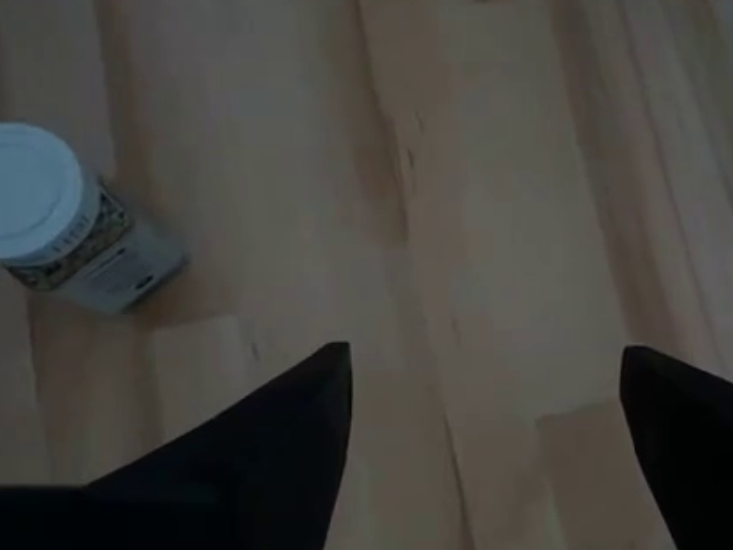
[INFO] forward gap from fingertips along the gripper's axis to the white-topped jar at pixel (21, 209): 7.4 cm
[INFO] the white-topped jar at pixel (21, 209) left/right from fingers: Left by 13.9 cm
